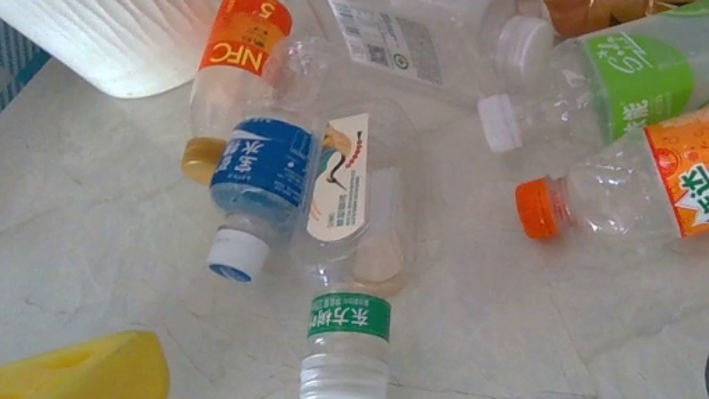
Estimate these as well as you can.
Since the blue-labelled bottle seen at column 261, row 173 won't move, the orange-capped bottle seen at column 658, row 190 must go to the left in the image to meet it.
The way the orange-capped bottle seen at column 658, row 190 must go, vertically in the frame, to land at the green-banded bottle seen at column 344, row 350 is down.
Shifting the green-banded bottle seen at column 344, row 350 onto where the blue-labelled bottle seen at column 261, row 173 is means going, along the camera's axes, 5.6 cm to the left, 7.9 cm up and 5.9 cm forward.
